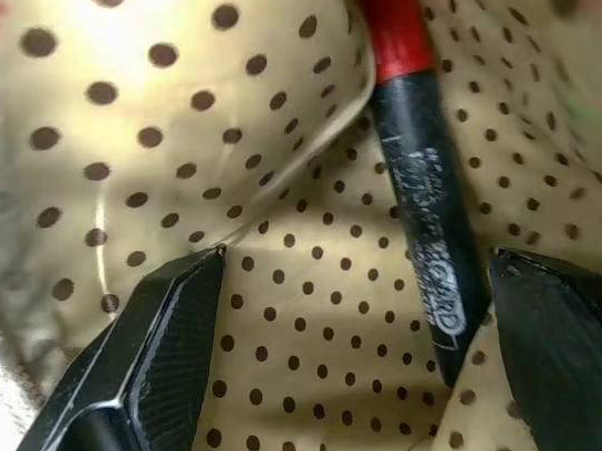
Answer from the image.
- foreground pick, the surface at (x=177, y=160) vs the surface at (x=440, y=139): surface at (x=177, y=160)
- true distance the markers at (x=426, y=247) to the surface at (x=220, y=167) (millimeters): 51
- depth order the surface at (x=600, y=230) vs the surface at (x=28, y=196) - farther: surface at (x=600, y=230)
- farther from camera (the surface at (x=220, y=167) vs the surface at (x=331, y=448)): surface at (x=331, y=448)
